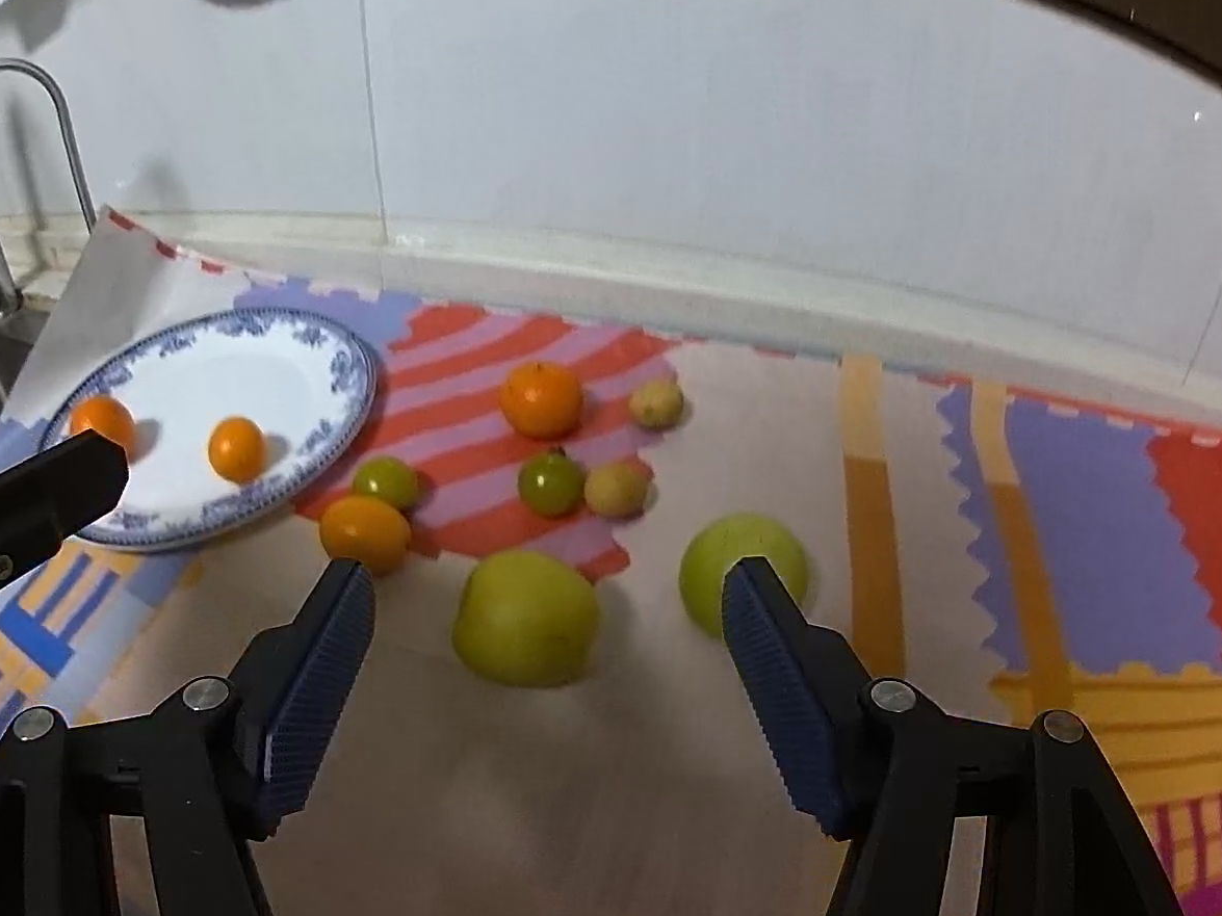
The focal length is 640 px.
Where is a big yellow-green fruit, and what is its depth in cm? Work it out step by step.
Pixel: (524, 628)
Edges: (461, 602), (595, 638)
Apparent size = √((595 − 461)² + (638 − 602)²) = 139 px
Real size ≈ 4.6 cm
Distance = focal length × real size / apparent size = 640 × 4.6 / 139 = 21.2 cm
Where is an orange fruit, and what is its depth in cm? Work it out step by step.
Pixel: (541, 397)
Edges: (499, 401), (582, 401)
Apparent size = 582 − 499 = 83 px
Real size ≈ 4.2 cm
Distance = focal length × real size / apparent size = 640 × 4.2 / 83 = 32.4 cm
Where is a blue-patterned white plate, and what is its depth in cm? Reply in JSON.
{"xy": [299, 374], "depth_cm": 37.2}
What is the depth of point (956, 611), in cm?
22.8
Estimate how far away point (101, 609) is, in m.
0.230
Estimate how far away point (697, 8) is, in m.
0.289
